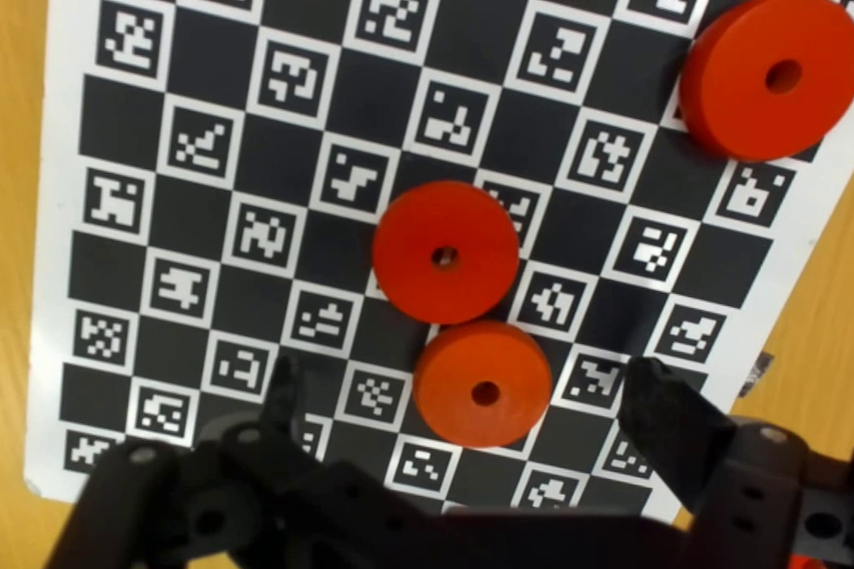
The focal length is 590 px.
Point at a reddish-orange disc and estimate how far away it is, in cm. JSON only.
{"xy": [774, 61], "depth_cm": 13.1}
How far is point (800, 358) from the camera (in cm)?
19.1
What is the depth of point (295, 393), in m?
0.134
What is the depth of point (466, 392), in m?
0.160
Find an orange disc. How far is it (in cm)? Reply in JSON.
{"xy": [446, 260], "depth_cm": 15.6}
